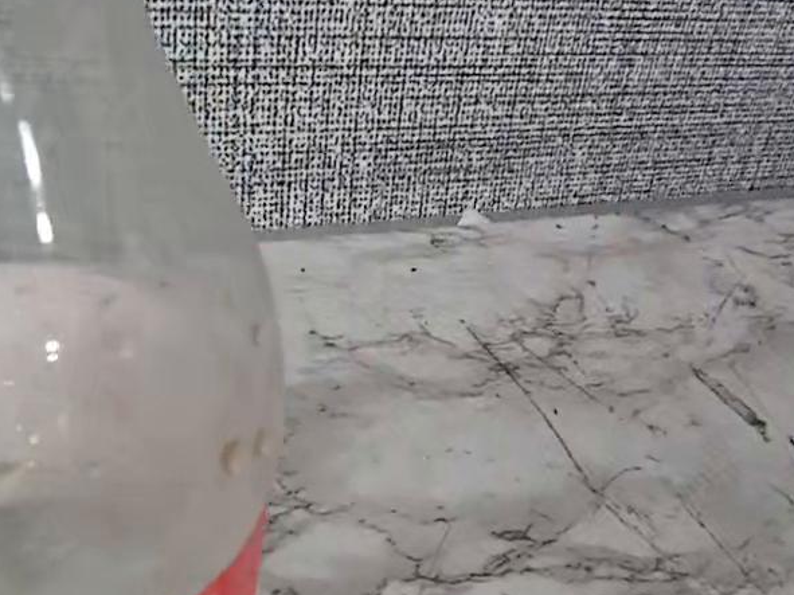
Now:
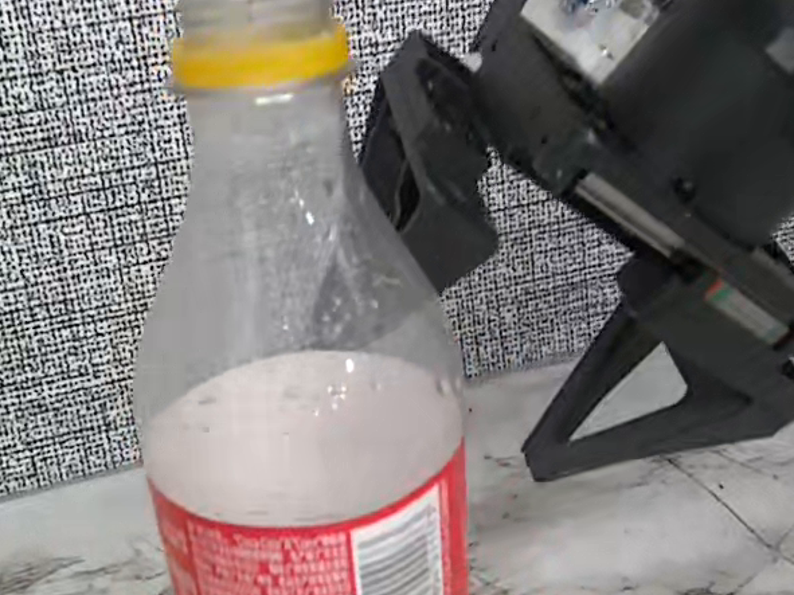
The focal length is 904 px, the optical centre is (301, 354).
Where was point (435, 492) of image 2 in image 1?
moved
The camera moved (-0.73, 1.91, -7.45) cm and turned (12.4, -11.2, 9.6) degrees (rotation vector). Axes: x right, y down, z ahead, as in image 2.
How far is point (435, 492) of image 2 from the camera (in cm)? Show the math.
Match in image 1: it moved, so can't triangulate
Depth by eye: about 15.7 cm
